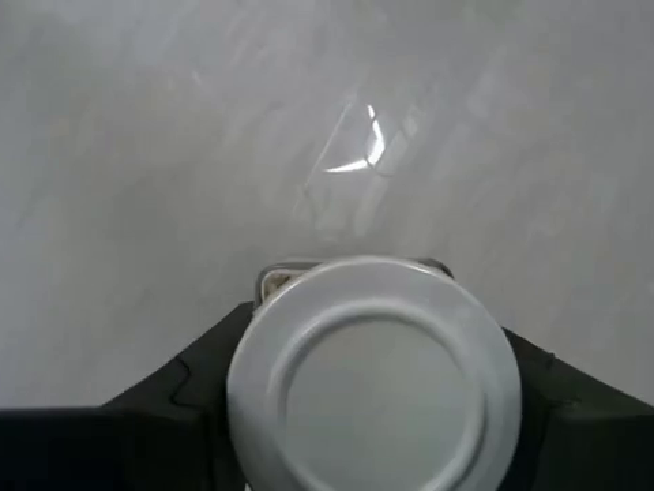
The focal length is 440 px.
From this vantage point, how far off is the spot at column 135, row 378? Measure in inches.
6.7 inches
From the spot at column 49, row 227, how far is the spot at column 338, row 194? Measure in inches.
4.5 inches
What's the front-to-back distance from the spot at column 282, row 334 to the spot at column 194, row 45, relative to the camera? Measure in inches.
4.2 inches
How far back is the spot at column 19, row 293 relative to the spot at column 530, row 373, as seen by the camera? Measure in inches.
3.7 inches
The spot at column 135, row 378 to the spot at column 282, row 334, how far? Measure in inches.
5.1 inches
Please report the distance between the lens and the spot at column 49, row 227. Measure in inches.
6.5 inches
What's the depth of the spot at column 338, row 194 in this frame? Measure in inches.
7.1 inches
Please compute the straight-line distance between the spot at column 194, row 45 and the spot at column 530, row 373. Measure in inches.
6.6 inches
